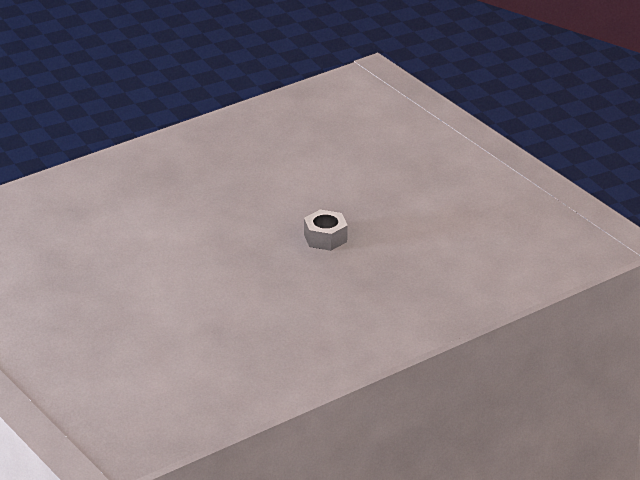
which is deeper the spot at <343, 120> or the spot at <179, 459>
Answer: the spot at <343, 120>
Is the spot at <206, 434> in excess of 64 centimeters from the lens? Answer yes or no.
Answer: yes
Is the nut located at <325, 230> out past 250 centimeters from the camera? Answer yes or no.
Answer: no
